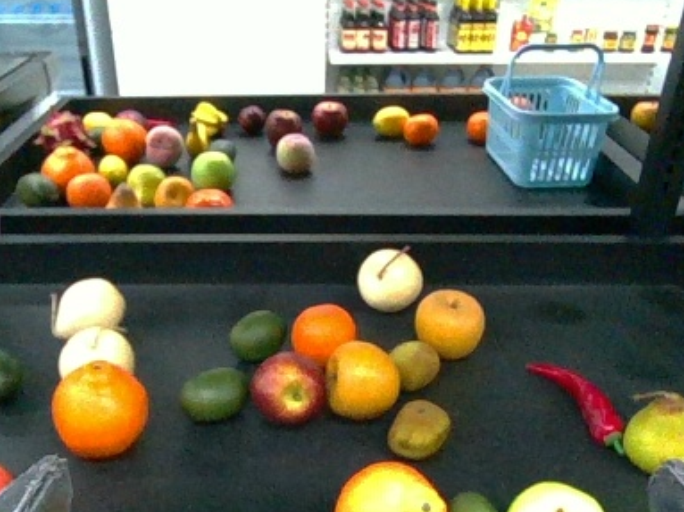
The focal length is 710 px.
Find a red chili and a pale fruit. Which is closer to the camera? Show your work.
Red chili: pixel (600, 414), depth ≈ 73.9 cm
Pale fruit: pixel (390, 280), depth ≈ 95.1 cm
Compare the depths: 73.9 < 95.1
Answer: red chili
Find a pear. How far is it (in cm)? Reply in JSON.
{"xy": [663, 432], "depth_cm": 66.6}
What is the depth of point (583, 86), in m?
1.467
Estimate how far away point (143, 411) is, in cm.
72.7
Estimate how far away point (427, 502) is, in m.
0.569
